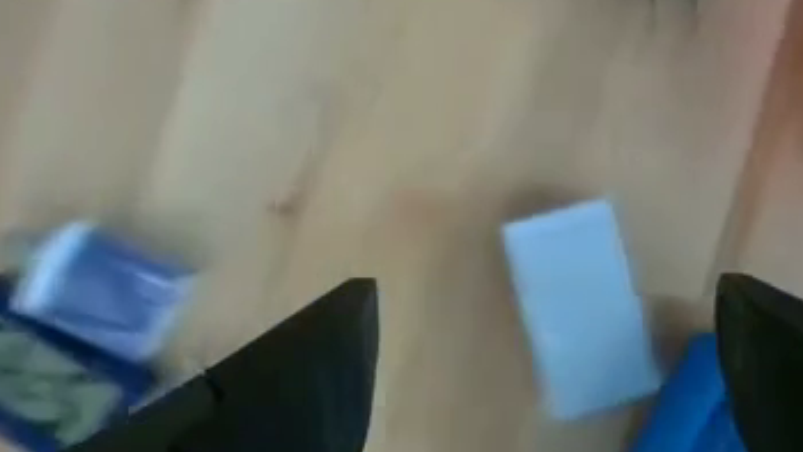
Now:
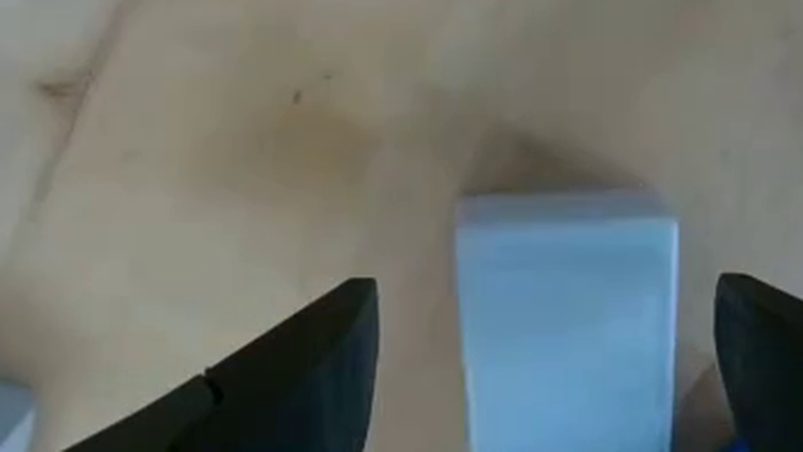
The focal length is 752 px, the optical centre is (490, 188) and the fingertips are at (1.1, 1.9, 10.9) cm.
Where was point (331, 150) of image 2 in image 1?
[426, 213]
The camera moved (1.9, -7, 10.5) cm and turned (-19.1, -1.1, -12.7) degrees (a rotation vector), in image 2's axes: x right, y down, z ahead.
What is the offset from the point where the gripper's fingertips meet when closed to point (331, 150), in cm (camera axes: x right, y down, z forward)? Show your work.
In image 1: (426, 213)
Lens distortion: small
Corrected for the turn = (426, 213) rotated by (19.1, 1.1, 12.7) degrees = (462, -57)
Shift in y = -57 - 150 = -207 px
Pixels from centre = -57 - 188 = -245 px
Depth = (focal length * move down - pixels from centre * move ahead) / shift = (752 * (-7) - (-245) * 10.5) / (-207) = (-5264 - (-2572.5)) / (-207) = -2691.5 / (-207) = 13.0 cm
Right of the camera = (x - centre x) * depth / focal length = (331 - 490) * 13.0 / 752 = -2.7 cm
Down from the camera = (y - centre y) * depth / focal length = (150 - 188) * 13.0 / 752 = -0.7 cm
Offset = (right, down, depth) - fingertips = (-2.7, -0.7, 13.0) - (1.1, 1.9, 10.9) = (-3.8, -2.6, 2.1) cm
Between the fingers? no
